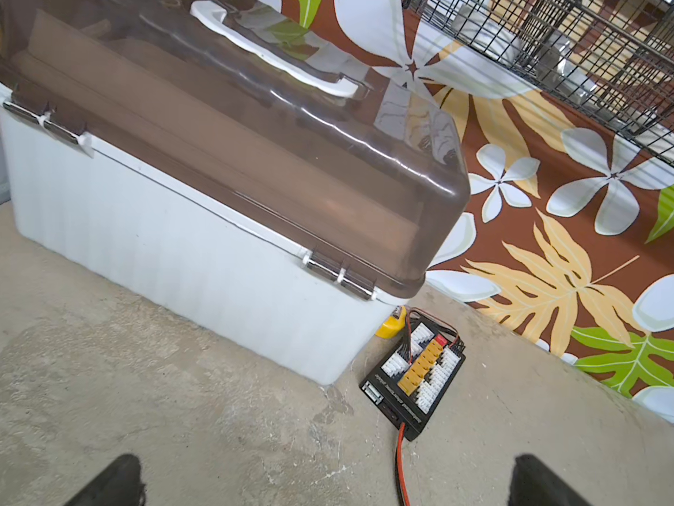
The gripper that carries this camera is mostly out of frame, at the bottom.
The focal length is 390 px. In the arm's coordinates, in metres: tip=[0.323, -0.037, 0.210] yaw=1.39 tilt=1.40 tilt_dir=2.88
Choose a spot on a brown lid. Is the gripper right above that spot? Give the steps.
Brown lid: pixel (154, 55)
Where the gripper would land: below the image
Error right in the image ≈ -0.110 m
Error up in the image ≈ 0.209 m
Image right, in the arm's axes = (cos(yaw), sin(yaw)) = (cos(1.39), sin(1.39)) = (0.180, 0.984)
Image up, in the arm's axes = (-sin(yaw), cos(yaw)) = (-0.984, 0.180)
Move = error right · image right + error up · image up = -0.110 · (0.180, 0.984) + 0.209 · (-0.984, 0.180) = (-0.225, -0.071) m
Goal = tip + move = (0.323, -0.037) + (-0.225, -0.071) = (0.098, -0.108) m
Length of the move = √((-0.225)² + (-0.071)²) = 0.236 m
Lined up (within 0.02 m)? 0.236 ≥ 0.02, so no
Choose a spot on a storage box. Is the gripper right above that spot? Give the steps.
Storage box: pixel (223, 165)
Where the gripper would land: below the image
Error right in the image ≈ -0.054 m
Error up in the image ≈ 0.194 m
Image right, in the arm's axes = (cos(yaw), sin(yaw)) = (cos(1.39), sin(1.39)) = (0.180, 0.984)
Image up, in the arm's axes = (-sin(yaw), cos(yaw)) = (-0.984, 0.180)
Move = error right · image right + error up · image up = -0.054 · (0.180, 0.984) + 0.194 · (-0.984, 0.180) = (-0.201, -0.018) m
Goal = tip + move = (0.323, -0.037) + (-0.201, -0.018) = (0.122, -0.055) m
Length of the move = √((-0.201)² + (-0.018)²) = 0.202 m
Lined up (within 0.02 m)? 0.202 ≥ 0.02, so no
